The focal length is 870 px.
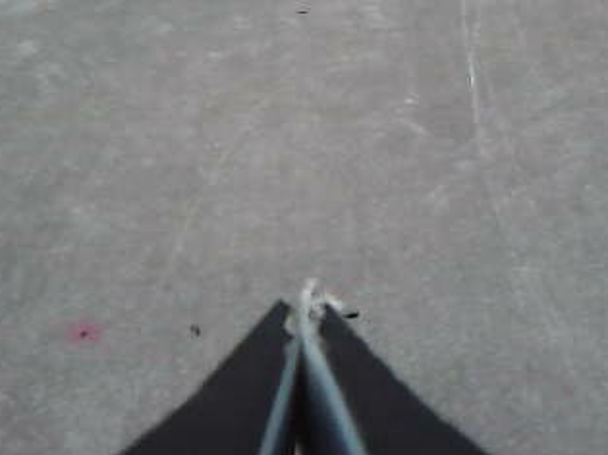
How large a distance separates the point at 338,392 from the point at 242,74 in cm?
34.6

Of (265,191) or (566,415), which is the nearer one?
(566,415)

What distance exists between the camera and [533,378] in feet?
0.898

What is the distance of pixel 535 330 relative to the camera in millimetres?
290

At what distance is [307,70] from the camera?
43.3 centimetres

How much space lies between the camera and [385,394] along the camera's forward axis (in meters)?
0.100

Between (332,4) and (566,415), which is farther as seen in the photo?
(332,4)

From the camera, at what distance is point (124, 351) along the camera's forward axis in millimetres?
286

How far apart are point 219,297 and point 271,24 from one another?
218 millimetres

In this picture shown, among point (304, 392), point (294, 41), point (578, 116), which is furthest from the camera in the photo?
point (294, 41)

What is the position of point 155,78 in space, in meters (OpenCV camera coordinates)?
(-0.074, -0.074, 0.428)

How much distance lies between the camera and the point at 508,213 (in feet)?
1.111

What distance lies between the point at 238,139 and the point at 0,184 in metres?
0.101

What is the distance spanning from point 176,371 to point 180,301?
1.24 inches

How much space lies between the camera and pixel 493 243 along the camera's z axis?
32.4cm

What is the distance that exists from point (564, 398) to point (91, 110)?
248 mm

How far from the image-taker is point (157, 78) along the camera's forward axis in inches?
16.84

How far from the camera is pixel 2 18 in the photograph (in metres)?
0.486

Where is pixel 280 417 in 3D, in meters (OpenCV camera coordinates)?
(-0.003, 0.021, 0.100)

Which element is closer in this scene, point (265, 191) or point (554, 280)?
point (554, 280)

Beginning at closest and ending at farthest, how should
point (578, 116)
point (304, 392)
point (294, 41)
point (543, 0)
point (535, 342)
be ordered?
point (304, 392) → point (535, 342) → point (578, 116) → point (294, 41) → point (543, 0)

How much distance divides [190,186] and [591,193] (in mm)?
162

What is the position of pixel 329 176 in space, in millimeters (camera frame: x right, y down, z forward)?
(10, -21, 360)
